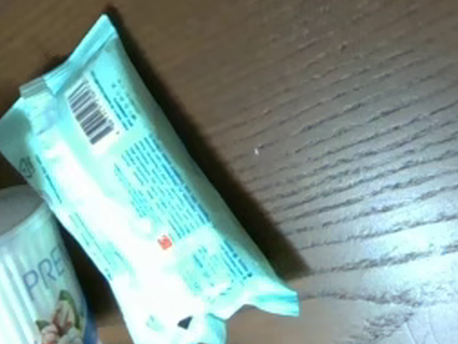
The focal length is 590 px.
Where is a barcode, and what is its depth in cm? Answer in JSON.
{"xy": [96, 124], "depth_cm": 23.1}
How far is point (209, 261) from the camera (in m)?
0.22
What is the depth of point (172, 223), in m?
0.22
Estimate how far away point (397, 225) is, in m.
0.21
